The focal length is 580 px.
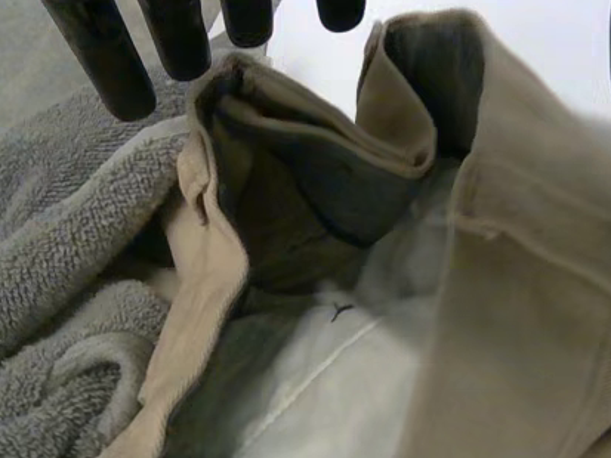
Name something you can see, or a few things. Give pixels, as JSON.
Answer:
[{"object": "garment", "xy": [546, 364]}, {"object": "towel", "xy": [8, 290]}]

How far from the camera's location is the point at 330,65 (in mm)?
312

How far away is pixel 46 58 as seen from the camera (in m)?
0.54

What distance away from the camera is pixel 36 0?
52.0 cm

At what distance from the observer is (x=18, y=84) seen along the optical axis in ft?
1.76
